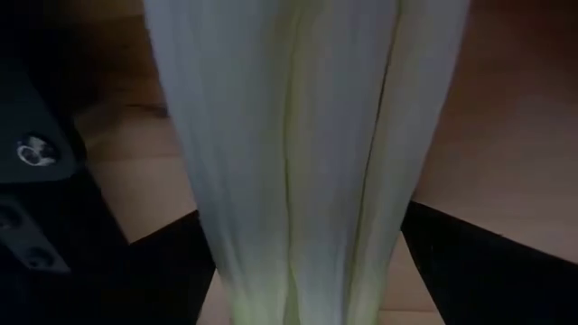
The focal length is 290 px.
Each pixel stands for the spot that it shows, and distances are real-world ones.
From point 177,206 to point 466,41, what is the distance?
0.365 feet

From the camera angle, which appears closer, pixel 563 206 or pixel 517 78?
pixel 517 78

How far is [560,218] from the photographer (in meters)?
0.103

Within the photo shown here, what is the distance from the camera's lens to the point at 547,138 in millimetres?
88

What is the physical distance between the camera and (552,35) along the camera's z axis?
2.89 inches

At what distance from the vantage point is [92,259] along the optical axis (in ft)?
0.376

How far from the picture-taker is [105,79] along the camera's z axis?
8.9 cm

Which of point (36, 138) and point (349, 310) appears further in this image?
point (349, 310)

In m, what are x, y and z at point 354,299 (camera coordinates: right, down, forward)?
(0.022, 0.046, 0.099)

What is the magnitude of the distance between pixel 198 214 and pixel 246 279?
0.028m

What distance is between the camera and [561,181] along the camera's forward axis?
0.095 meters

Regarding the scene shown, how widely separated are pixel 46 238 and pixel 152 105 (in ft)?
0.201

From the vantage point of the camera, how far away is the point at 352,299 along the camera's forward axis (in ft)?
0.325

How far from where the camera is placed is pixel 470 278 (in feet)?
0.241

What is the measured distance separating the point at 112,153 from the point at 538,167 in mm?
145

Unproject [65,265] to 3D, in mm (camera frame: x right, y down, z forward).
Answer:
(-83, 37, 107)

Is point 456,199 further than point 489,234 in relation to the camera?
Yes
